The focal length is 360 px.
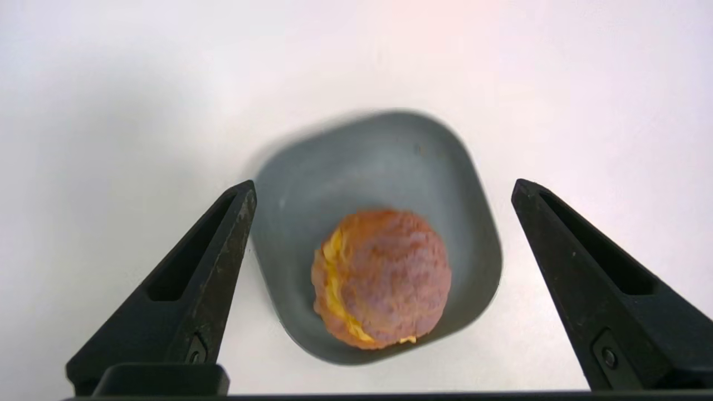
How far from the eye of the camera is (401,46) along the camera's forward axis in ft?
0.783

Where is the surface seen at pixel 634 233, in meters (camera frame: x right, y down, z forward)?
(0.182, 0.020, 0.233)

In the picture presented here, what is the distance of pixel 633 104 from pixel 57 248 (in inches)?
15.42

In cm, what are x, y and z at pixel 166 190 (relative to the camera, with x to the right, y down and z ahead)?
(-12.4, -0.8, 23.3)

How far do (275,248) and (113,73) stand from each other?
0.160 meters

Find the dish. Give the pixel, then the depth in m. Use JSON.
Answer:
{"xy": [384, 162], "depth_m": 0.230}

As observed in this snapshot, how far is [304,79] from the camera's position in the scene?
23.7cm

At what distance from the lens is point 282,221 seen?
22.5 cm

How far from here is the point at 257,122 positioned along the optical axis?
235mm

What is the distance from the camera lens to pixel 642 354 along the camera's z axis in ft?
0.223

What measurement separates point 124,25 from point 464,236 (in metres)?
0.264

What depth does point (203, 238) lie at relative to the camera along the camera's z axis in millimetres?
94

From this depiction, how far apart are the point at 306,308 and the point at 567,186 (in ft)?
0.615

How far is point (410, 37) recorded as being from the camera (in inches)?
9.41

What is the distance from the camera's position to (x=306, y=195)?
8.97 inches
